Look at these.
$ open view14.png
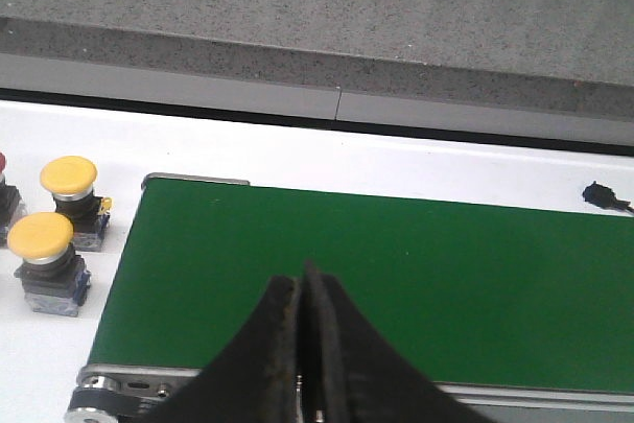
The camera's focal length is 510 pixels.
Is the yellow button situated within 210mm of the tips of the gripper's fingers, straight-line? no
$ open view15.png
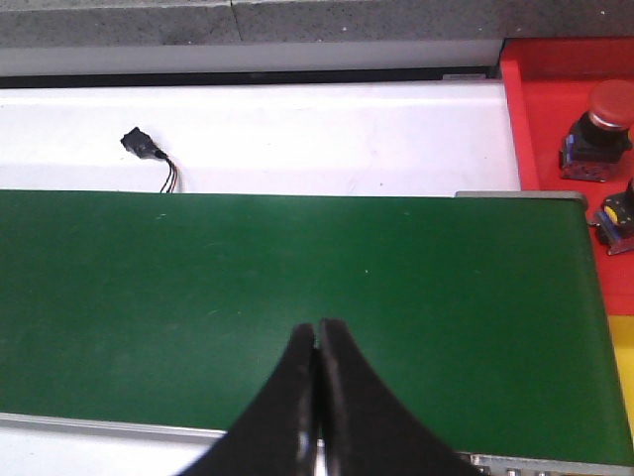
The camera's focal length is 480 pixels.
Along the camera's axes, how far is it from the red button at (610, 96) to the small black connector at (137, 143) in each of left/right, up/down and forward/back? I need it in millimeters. left: 349mm, down: 11mm, forward: 109mm
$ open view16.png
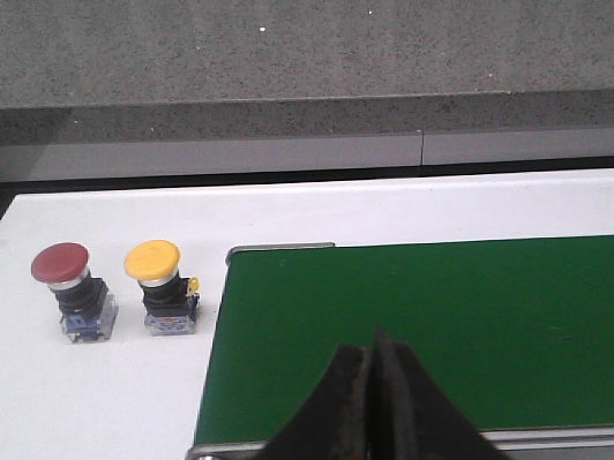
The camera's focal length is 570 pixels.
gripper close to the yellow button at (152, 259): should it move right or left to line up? left
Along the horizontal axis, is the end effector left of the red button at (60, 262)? no
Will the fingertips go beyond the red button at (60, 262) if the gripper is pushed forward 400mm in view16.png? yes
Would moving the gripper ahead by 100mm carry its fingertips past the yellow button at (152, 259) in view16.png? no
